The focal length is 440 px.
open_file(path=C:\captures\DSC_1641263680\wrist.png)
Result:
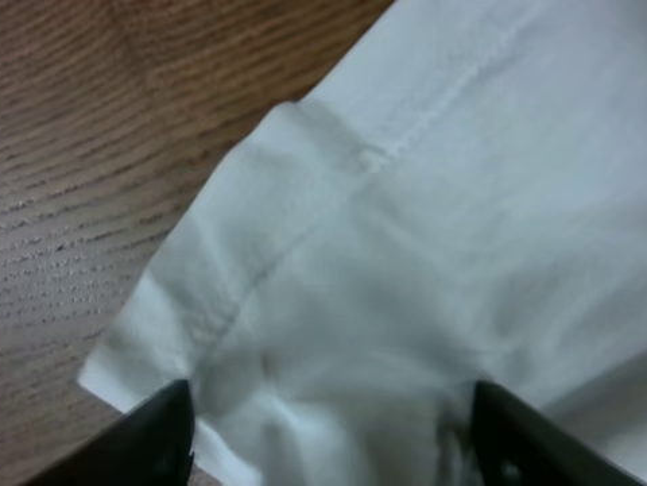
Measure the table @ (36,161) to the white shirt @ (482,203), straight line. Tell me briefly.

Somewhere around 3.9 inches.

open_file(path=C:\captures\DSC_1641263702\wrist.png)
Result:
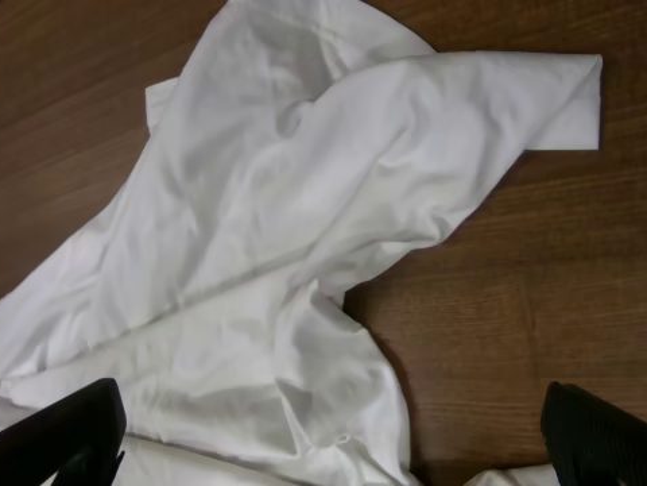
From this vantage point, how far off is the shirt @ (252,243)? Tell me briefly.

Depth: 11.3 inches.

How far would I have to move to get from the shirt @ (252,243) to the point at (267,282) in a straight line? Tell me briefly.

They're about 1.1 inches apart.

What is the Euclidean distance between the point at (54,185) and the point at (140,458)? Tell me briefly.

Somewhere around 8.9 inches.

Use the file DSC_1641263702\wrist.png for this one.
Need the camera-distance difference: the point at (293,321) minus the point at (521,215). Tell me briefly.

Roughly 2.4 inches farther from the camera.

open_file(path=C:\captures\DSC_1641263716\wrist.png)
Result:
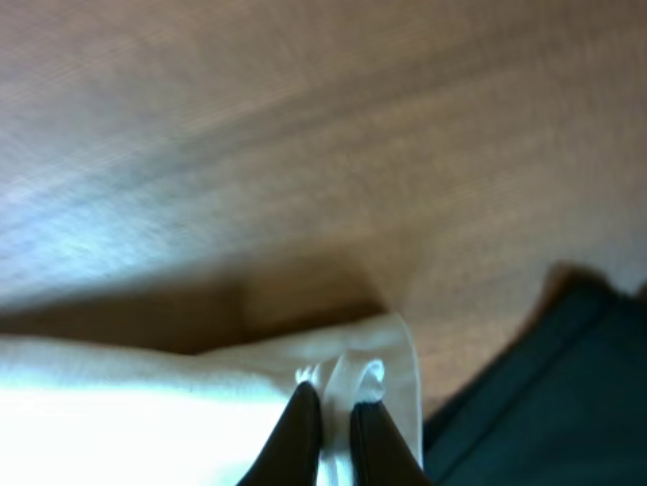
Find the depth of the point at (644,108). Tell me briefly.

That's 7.0 inches.

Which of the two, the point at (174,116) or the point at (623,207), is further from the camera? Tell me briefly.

Probably the point at (174,116).

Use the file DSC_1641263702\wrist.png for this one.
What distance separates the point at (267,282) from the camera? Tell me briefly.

I'd say 11.2 inches.

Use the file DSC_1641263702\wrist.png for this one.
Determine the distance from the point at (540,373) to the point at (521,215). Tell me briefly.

Straight line: 3.3 inches.

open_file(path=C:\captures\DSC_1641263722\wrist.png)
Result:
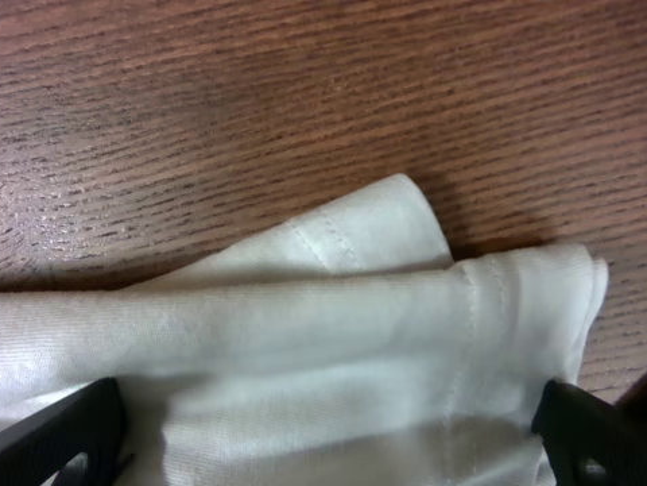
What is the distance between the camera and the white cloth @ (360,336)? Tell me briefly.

3.6 inches.

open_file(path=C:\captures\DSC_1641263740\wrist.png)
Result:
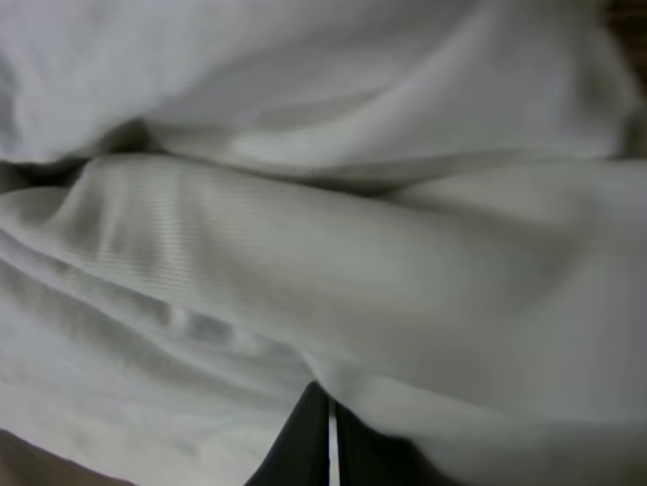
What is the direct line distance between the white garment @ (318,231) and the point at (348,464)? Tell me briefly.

The distance is about 1.5 inches.

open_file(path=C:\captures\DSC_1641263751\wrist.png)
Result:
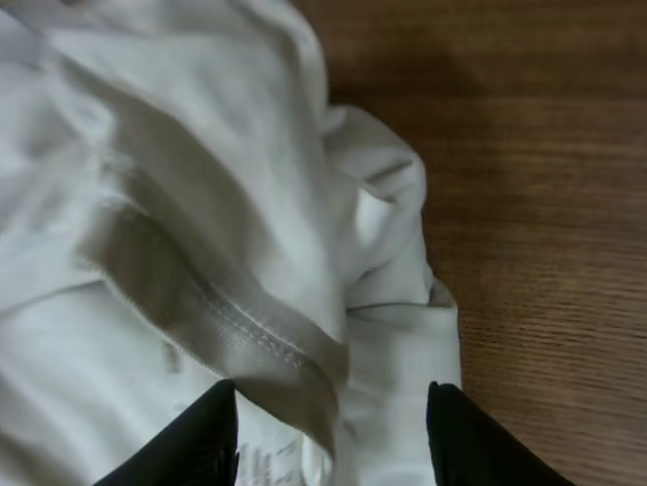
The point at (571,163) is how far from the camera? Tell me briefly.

5.0 inches.

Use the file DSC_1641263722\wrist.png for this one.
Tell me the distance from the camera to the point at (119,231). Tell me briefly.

The point at (119,231) sits about 4.1 inches away.

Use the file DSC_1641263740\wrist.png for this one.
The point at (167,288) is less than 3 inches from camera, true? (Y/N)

N

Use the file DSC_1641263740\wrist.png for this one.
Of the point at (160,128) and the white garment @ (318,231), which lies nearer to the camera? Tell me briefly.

Looks like the white garment @ (318,231).

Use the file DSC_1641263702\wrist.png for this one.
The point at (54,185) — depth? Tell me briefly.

Maybe 14.1 inches.

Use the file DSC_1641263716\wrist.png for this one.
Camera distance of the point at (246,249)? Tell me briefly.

The depth is 8.7 inches.

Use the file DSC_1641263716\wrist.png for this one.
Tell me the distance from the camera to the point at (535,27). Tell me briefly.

Its depth is about 7.1 inches.

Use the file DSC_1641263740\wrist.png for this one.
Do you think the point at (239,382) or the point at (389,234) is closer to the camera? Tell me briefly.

The point at (389,234), by the look of it.

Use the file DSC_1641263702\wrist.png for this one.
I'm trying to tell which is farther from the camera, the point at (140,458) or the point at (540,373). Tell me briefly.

The point at (140,458).

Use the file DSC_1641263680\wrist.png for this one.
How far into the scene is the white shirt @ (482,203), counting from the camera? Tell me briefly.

Depth: 3.5 inches.

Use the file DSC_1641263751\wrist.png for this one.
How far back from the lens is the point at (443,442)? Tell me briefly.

The camera is 3.3 inches from the point at (443,442).

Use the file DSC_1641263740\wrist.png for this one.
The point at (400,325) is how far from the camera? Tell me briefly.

It's roughly 3.1 inches from the lens.

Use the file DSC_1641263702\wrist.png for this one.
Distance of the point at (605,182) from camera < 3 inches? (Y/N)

N

